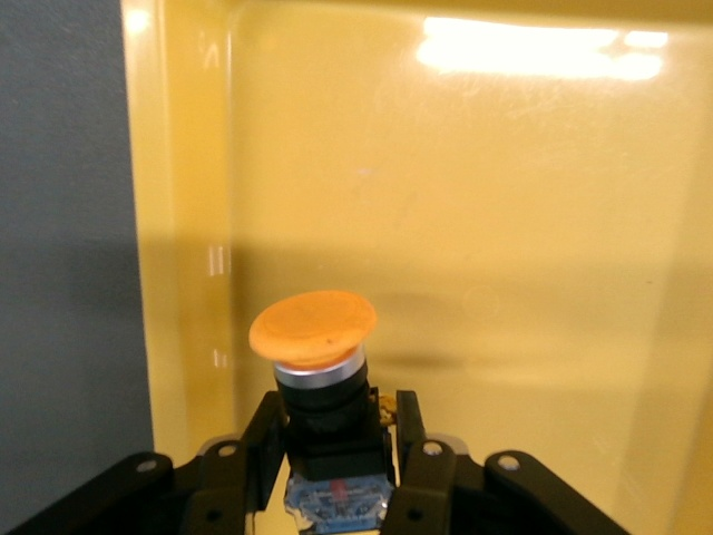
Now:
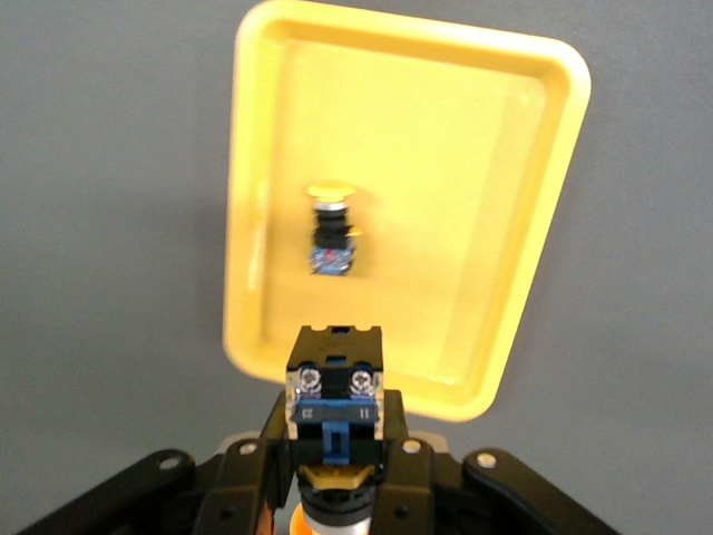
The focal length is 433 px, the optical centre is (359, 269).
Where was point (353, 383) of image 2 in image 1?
moved
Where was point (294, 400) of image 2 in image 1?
moved
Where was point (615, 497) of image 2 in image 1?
out of view
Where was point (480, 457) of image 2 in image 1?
on the gripper
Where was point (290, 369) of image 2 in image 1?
moved
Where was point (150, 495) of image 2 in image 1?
on the gripper
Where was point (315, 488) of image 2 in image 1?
moved
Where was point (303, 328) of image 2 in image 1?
moved
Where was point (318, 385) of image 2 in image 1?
moved
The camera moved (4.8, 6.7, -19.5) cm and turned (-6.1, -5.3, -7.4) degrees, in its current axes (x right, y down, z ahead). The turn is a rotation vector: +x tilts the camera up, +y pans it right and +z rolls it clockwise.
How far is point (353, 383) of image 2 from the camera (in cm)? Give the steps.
Match in image 1: it moved, so can't triangulate
Depth by eye ~ 12.5 cm
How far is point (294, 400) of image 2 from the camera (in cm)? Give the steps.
Match in image 1: it moved, so can't triangulate
Depth by eye ~ 12.8 cm
